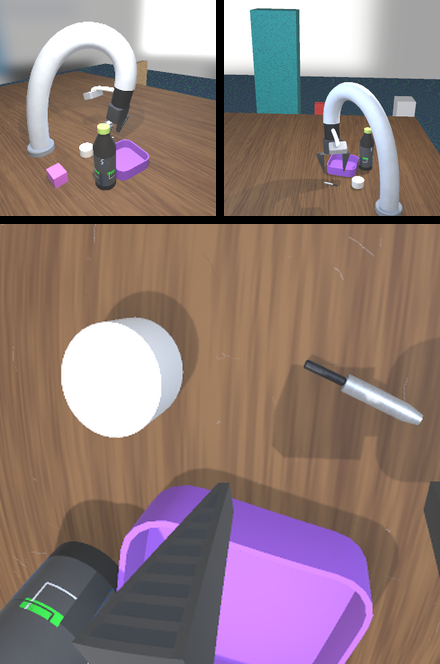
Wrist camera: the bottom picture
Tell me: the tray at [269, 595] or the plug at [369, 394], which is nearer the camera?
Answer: The plug is closer to the camera.
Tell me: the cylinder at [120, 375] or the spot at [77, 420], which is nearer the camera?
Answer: The cylinder at [120, 375] is closer to the camera.
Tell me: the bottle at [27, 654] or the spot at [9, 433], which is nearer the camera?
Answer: The bottle at [27, 654] is closer to the camera.
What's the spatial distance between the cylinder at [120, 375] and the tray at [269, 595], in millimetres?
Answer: Around 134 mm, point to point.
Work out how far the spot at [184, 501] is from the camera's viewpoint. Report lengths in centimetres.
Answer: 18 cm.
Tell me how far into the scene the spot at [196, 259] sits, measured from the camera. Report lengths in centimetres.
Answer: 16 cm.
